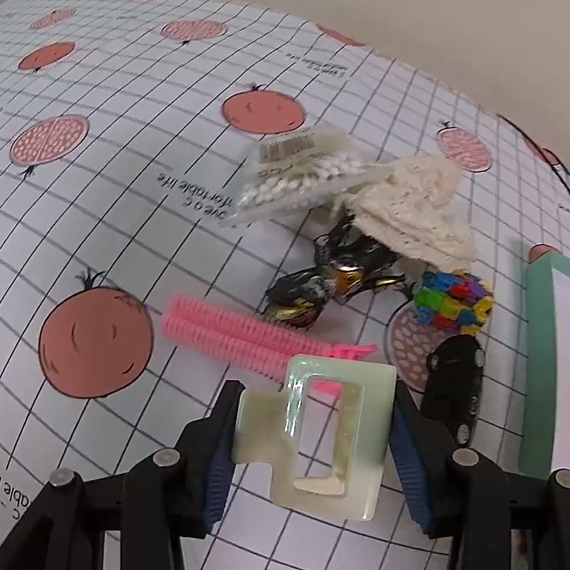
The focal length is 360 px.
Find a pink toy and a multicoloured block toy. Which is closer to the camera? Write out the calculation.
Pink toy: pixel (233, 338), depth: about 17.4 cm
Multicoloured block toy: pixel (447, 301), depth: about 20.6 cm
Depths: 17.4 < 20.6
Closer to the camera: pink toy
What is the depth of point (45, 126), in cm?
21.8
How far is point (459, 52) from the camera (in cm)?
34.6
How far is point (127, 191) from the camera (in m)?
0.217
